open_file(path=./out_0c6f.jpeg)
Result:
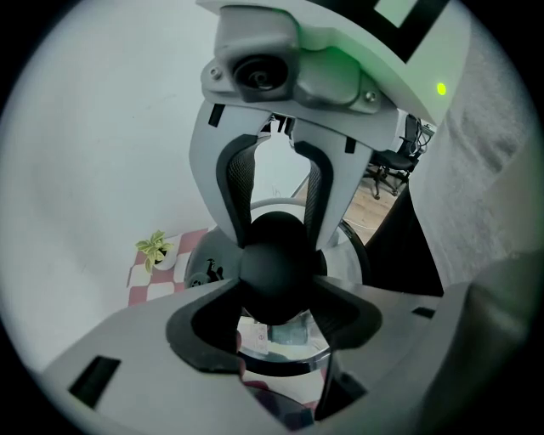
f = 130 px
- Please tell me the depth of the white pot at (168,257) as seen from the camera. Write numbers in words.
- Twenty-three centimetres
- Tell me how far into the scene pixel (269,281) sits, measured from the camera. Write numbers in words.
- Eight centimetres
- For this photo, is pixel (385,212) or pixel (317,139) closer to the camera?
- Pixel (317,139)
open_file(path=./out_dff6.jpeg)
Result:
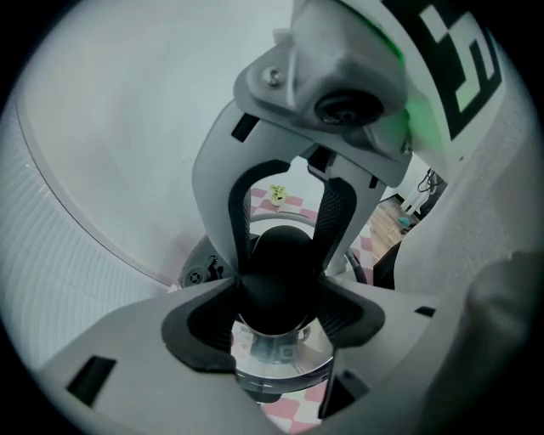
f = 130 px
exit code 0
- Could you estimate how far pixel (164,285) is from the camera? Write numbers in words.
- Forty-three centimetres
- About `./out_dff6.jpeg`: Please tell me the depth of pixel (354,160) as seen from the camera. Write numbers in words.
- Six centimetres
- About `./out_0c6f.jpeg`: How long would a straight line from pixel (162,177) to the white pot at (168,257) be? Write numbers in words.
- Twenty-four centimetres
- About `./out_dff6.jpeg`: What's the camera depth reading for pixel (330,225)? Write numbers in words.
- Ten centimetres
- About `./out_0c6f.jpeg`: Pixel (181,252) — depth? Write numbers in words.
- Twenty-seven centimetres
